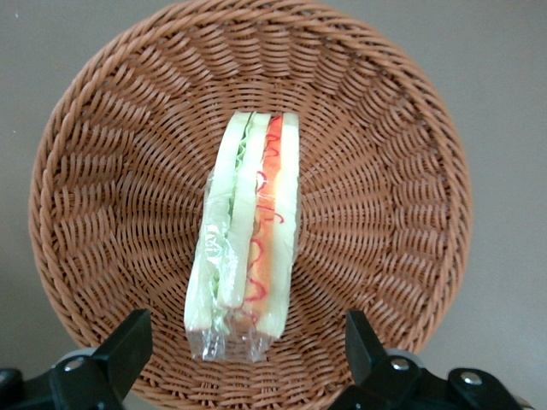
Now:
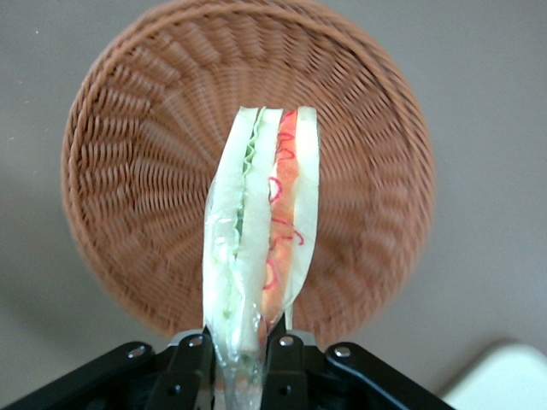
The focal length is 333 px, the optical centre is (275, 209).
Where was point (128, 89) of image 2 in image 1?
[128, 94]
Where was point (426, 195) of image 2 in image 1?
[461, 241]
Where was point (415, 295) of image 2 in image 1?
[427, 347]
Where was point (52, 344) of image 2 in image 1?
out of view
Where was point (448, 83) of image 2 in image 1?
[472, 123]
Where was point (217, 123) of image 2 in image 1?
hidden
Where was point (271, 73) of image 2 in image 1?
[293, 94]
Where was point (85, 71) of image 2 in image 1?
[71, 69]
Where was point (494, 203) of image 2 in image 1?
[511, 251]
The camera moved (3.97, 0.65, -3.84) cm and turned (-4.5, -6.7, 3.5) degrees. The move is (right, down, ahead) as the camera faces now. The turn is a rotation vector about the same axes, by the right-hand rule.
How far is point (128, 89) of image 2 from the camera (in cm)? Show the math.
In image 1: (128, 94)
Lens distortion: small
With the camera's turn undone = (128, 94) rotated by (4.5, 6.7, -3.5) degrees = (162, 78)
Parallax in x = 162 − 128 = 34 px
Pixels from centre = 162 − 275 = -113 px
Depth = (focal length × move right − pixels from centre × move ahead) / parallax = (333 × 3.97 − (-113) × (-3.84)) / 34 = (1322.01 − 433.92) / 34 = 888.09 / 34 = 26.1 cm
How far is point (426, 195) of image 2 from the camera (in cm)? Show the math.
In image 1: (461, 241)
Lens distortion: small
With the camera's turn undone = (461, 241) rotated by (4.5, 6.7, -3.5) degrees = (516, 203)
Parallax in x = 516 − 426 = 90 px
Pixels from centre = 516 − 275 = 241 px
Depth = (focal length × move right − pixels from centre × move ahead) / parallax = (333 × 3.97 − 241 × (-3.84)) / 90 = (1322.01 − (-925.44)) / 90 = 2247.45 / 90 = 25.0 cm
